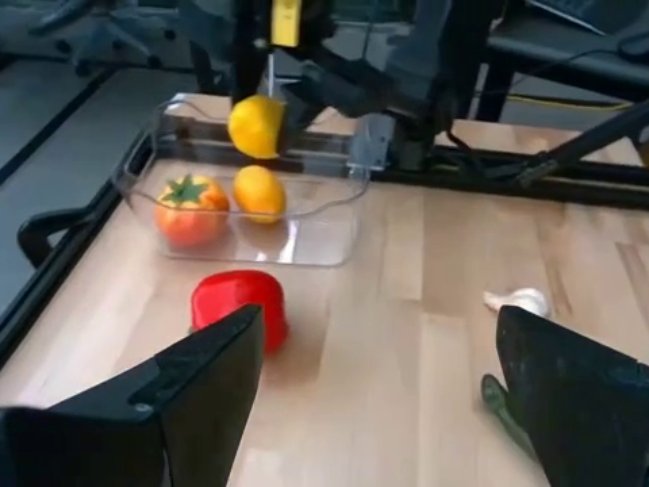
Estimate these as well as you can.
(1) Would packing the orange-red tomato @ (191, 210) away shrink the tally of items left of the gripper in the camera's view?
a: no
b: yes
Solution: b
(2) If the image gets a direction arrow showing which way the gripper must move to reach the orange-red tomato @ (191, 210), does it point right or left?
a: left
b: right
Solution: a
